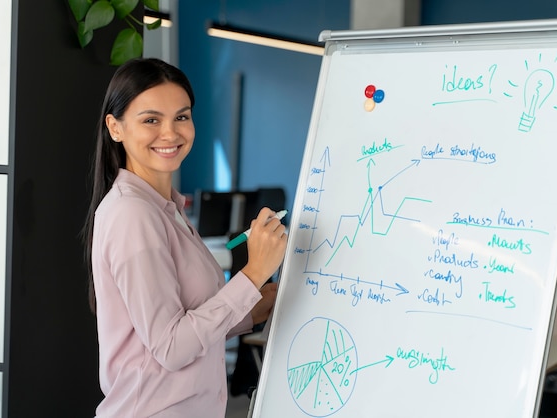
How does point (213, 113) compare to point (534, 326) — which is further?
point (213, 113)

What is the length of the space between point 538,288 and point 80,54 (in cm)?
159

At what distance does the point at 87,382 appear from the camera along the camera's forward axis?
274 cm

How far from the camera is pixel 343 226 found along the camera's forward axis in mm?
1973

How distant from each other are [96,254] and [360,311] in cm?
60

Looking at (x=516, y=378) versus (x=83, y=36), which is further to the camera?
(x=83, y=36)

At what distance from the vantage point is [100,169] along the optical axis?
196cm

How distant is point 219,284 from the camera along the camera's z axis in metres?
1.92

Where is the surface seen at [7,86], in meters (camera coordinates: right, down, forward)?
(-0.77, -0.35, 2.38)

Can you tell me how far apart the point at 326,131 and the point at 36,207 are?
3.08 feet

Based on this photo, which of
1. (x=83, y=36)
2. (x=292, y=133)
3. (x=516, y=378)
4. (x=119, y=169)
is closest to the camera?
(x=516, y=378)

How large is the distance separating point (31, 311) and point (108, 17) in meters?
0.90

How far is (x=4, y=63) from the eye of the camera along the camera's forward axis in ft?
7.82

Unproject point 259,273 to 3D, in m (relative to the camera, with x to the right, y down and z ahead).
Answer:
(-0.04, 0.14, 1.85)

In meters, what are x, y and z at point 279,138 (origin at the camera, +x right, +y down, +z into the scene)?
(0.01, -0.69, 8.26)

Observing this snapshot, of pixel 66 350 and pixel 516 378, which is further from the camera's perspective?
pixel 66 350

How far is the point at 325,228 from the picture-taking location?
2005 millimetres

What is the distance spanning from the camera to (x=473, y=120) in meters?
1.81

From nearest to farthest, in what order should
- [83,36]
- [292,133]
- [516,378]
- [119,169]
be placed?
[516,378]
[119,169]
[83,36]
[292,133]

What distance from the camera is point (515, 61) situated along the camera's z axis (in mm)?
1777

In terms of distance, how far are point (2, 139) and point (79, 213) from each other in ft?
1.17

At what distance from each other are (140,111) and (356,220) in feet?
1.81

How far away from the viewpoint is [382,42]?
2.01m
